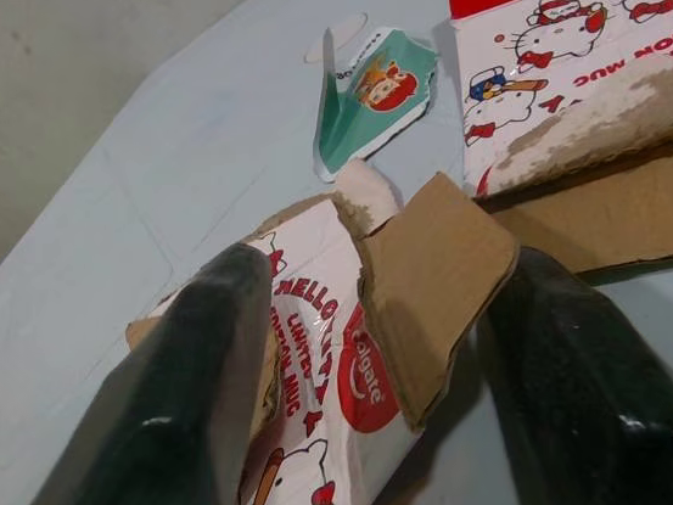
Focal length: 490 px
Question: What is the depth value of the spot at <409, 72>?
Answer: 8.2 inches

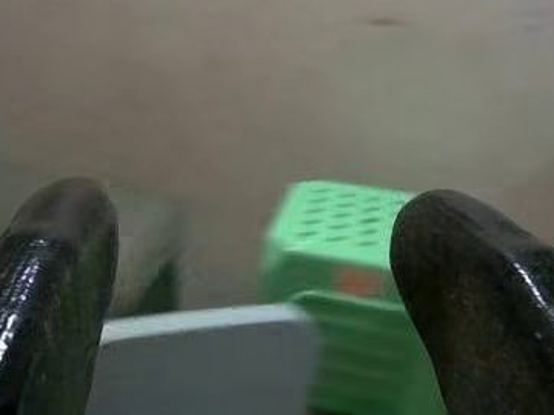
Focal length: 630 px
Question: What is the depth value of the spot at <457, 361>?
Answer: 3.4 inches

